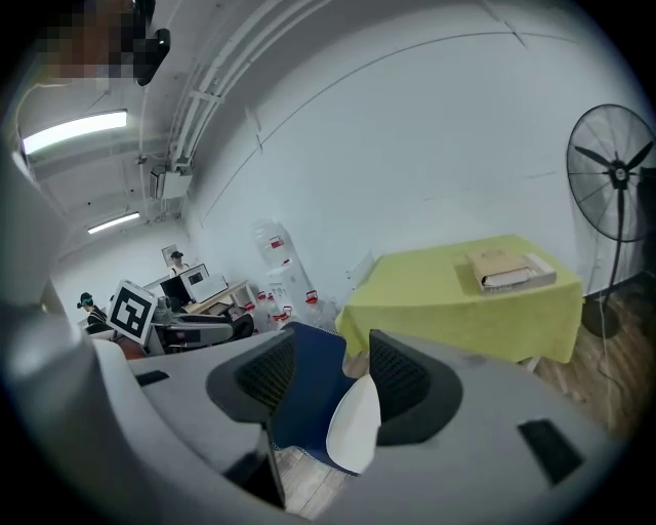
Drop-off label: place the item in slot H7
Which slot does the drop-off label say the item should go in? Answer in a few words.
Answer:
Slot H7
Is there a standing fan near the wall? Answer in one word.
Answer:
Yes
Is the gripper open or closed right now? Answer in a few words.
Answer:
It is open.
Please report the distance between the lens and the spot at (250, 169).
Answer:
64.1 inches
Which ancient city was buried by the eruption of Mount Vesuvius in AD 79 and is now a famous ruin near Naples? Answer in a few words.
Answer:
Pompeii
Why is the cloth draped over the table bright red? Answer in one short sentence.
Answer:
The cloth isn't red; it is yellow-green.
